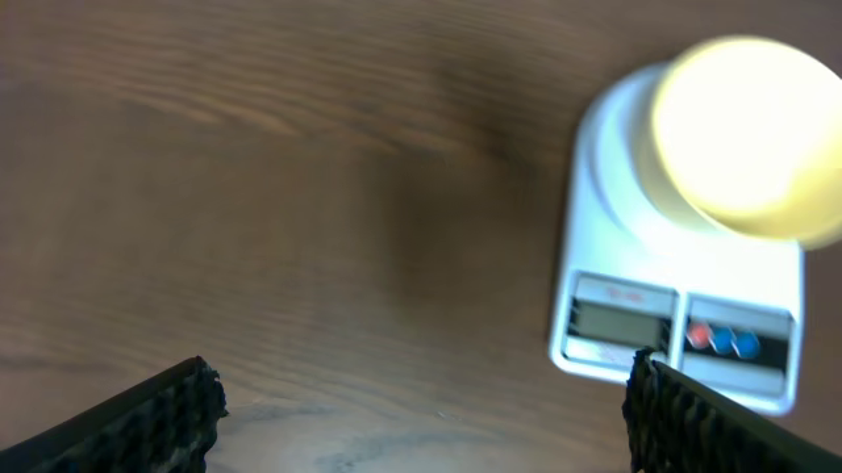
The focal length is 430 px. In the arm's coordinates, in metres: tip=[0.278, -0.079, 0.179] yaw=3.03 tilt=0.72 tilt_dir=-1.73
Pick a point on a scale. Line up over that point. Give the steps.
Scale: at (691, 293)
Where the gripper would land: (410, 364)
Offset right in the picture ≈ 0.177 m
Offset up in the picture ≈ 0.044 m
Picture right, in the arm's axes = (cos(yaw), sin(yaw)) = (cos(3.03), sin(3.03)) = (-0.994, 0.111)
Picture up, in the arm's axes = (-sin(yaw), cos(yaw)) = (-0.111, -0.994)
Move = offset right * picture right + offset up * picture up = 0.177 * (-0.994, 0.111) + 0.044 * (-0.111, -0.994) = (-0.181, -0.024) m
New position = tip + move = (0.278, -0.079) + (-0.181, -0.024) = (0.097, -0.103) m
Distance to move = sqrt((-0.181)^2 + (-0.024)^2) = 0.183 m
Lined up to begin with (within 0.02 m)? 0.183 >= 0.02, so no
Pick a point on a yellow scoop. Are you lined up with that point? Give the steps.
Yellow scoop: at (741, 155)
Where the gripper would land: (410, 364)
Offset right in the picture ≈ 0.200 m
Offset up in the picture ≈ 0.125 m
Picture right, in the arm's axes = (cos(yaw), sin(yaw)) = (cos(3.03), sin(3.03)) = (-0.994, 0.111)
Picture up, in the arm's axes = (-sin(yaw), cos(yaw)) = (-0.111, -0.994)
Move = offset right * picture right + offset up * picture up = 0.200 * (-0.994, 0.111) + 0.125 * (-0.111, -0.994) = (-0.213, -0.102) m
New position = tip + move = (0.278, -0.079) + (-0.213, -0.102) = (0.065, -0.181) m
Distance to move = sqrt((-0.213)^2 + (-0.102)^2) = 0.236 m
Lined up (within 0.02 m)? 0.236 >= 0.02, so no
